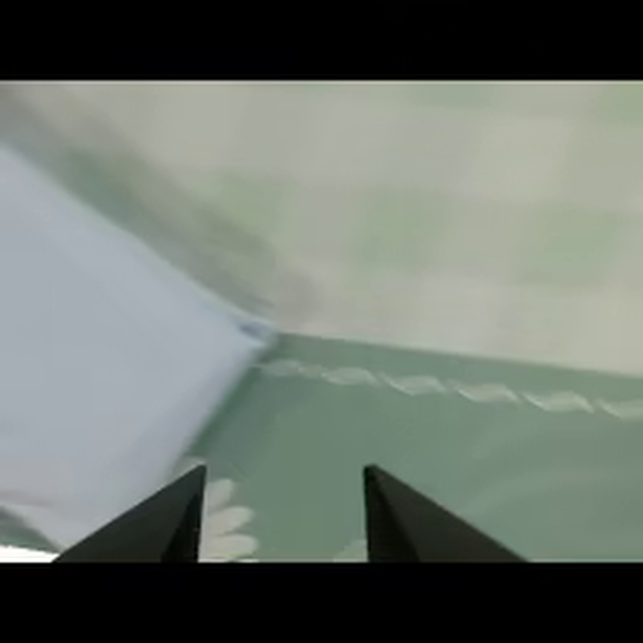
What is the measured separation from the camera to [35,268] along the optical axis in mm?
371

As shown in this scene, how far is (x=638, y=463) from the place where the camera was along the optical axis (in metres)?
0.332

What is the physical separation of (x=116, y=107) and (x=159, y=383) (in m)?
0.149

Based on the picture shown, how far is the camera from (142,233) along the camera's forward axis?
0.354m

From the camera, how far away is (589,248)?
30.9cm

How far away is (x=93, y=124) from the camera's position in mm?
347

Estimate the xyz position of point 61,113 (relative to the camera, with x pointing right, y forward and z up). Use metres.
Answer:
(-0.115, 0.349, 0.129)

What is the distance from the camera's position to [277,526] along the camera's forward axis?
0.381 meters

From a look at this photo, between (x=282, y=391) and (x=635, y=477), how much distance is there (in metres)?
0.185

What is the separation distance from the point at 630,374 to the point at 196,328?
22.1 cm

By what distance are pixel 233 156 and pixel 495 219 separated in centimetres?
13.3

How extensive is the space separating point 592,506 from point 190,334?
0.755ft

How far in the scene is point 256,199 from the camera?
337 millimetres

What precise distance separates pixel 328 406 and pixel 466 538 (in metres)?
0.215

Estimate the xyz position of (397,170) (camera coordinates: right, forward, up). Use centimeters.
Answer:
(5.7, 31.9, 9.0)

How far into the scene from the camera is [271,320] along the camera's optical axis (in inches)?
13.83

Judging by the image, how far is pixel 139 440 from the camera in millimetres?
383

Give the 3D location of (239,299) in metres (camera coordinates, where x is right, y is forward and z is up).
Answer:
(-0.021, 0.352, 0.031)
